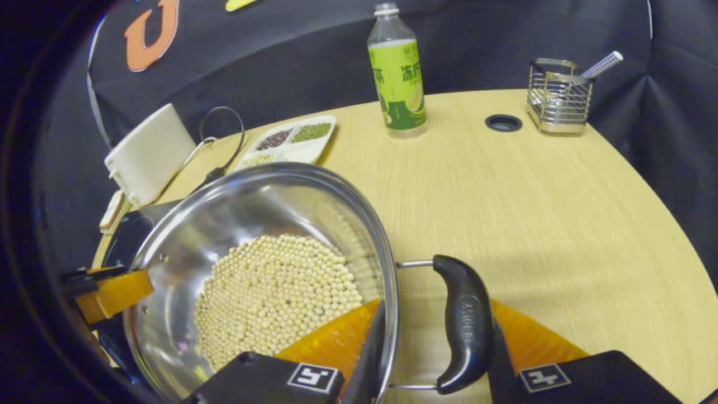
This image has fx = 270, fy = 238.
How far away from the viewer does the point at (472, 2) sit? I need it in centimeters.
38.5

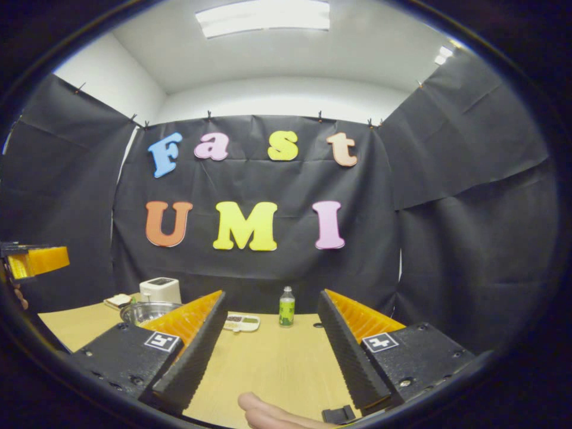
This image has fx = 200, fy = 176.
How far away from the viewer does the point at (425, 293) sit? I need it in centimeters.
69.5

